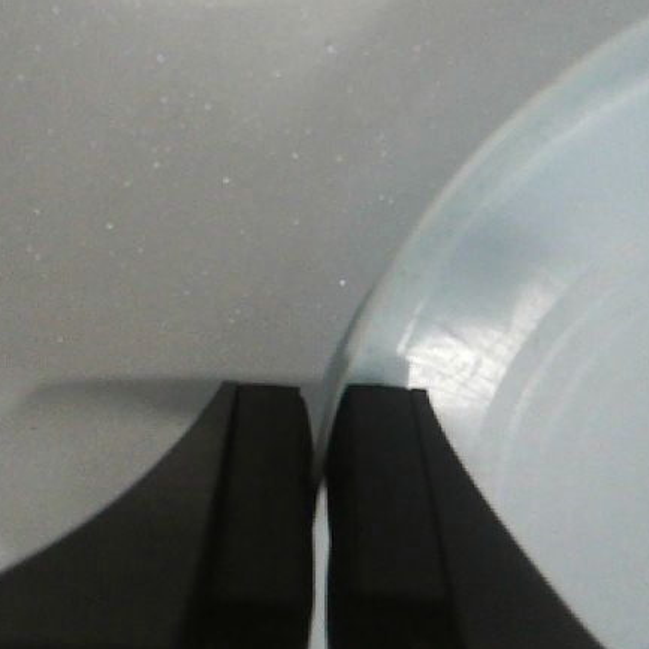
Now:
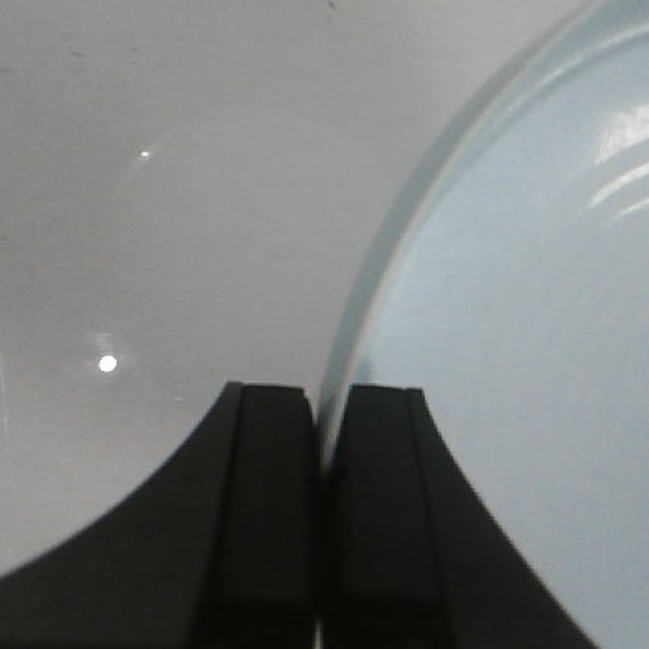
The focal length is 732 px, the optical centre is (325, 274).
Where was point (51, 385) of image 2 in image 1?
out of view
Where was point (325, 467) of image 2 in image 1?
on the gripper
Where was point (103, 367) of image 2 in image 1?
out of view
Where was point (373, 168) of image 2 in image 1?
out of view
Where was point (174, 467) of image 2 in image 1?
on the gripper
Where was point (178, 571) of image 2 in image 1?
on the gripper
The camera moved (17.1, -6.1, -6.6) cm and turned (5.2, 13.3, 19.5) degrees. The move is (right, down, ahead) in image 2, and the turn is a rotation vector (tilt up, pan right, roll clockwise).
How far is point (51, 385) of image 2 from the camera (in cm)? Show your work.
Same point in image 1: out of view, so can't triangulate
Depth by eye ≈ 23.1 cm
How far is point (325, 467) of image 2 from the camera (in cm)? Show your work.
Same point in image 1: it moves with the camera, so can't triangulate
Depth by eye ≈ 10.4 cm
